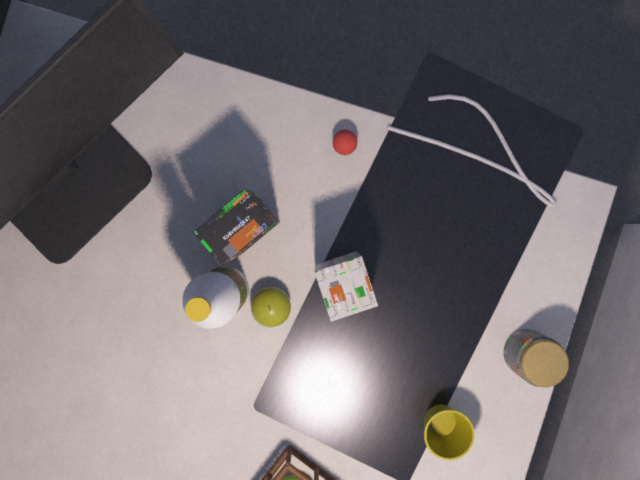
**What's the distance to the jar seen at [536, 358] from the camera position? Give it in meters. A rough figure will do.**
1.2

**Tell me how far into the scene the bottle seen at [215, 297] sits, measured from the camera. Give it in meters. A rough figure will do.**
1.1

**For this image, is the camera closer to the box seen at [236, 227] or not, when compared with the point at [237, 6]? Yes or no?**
yes

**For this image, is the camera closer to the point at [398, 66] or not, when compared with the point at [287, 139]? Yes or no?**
no

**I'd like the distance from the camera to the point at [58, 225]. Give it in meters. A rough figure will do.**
1.3

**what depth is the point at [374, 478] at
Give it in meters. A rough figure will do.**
1.3

